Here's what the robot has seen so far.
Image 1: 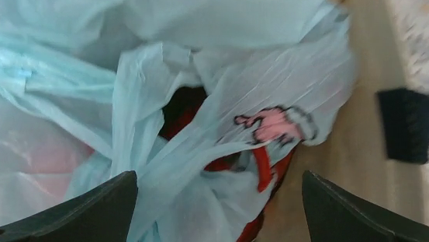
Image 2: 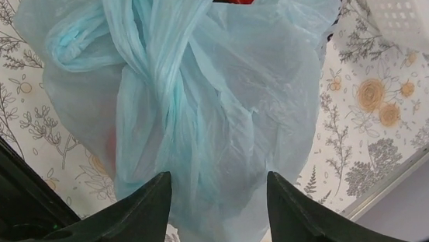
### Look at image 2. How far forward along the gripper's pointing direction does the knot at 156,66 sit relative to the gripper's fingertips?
roughly 1.4 in

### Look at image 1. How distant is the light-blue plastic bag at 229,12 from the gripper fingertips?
roughly 3.3 in

